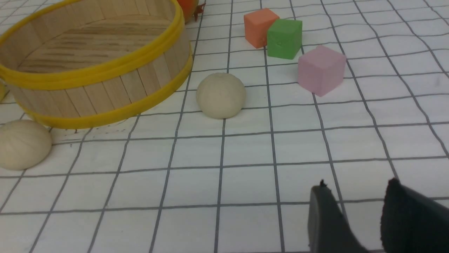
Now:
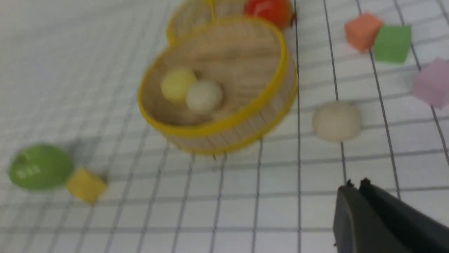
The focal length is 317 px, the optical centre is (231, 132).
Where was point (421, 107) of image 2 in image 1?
[303, 93]
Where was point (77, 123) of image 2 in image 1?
out of view
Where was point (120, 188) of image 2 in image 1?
out of view
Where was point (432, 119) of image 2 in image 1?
[312, 104]
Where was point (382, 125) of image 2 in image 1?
[266, 107]
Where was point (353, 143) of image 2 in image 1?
[235, 120]
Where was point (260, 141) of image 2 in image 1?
[137, 117]
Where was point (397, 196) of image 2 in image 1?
[273, 170]
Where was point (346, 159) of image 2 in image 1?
[226, 134]
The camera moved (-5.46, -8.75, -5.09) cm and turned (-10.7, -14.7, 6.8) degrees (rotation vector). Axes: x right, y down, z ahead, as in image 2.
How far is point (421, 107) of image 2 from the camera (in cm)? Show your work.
In image 1: (303, 93)
Lens distortion: small
With the camera's turn undone = (303, 93) rotated by (10.7, 14.7, -6.8) degrees = (392, 8)
Parallax in y = 8 - 107 = -99 px
Pixels from centre = 8 - 132 = -124 px
Depth = (focal length * move down - pixels from centre * move ahead) / parallax = (317 * (-8.75) - (-124) * (-5.09)) / (-99) = (-2773.75 - 631.16) / (-99) = -3404.91 / (-99) = 34.4 cm
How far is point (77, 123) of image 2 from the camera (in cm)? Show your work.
In image 1: out of view, so can't triangulate
Estimated depth ≈ 60.1 cm
